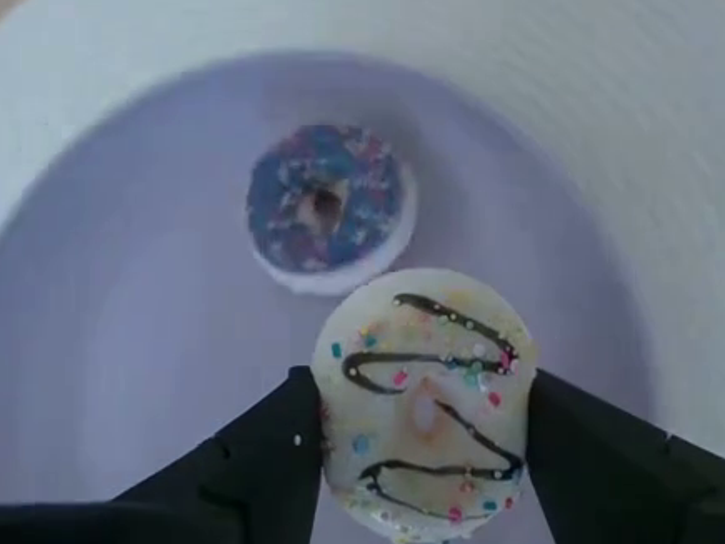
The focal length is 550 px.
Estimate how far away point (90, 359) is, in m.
0.168
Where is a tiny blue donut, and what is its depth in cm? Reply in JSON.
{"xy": [329, 199], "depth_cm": 14.6}
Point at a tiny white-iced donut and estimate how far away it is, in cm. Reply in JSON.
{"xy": [425, 349], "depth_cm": 10.1}
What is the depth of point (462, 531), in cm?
9.7
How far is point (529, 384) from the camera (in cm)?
10.0
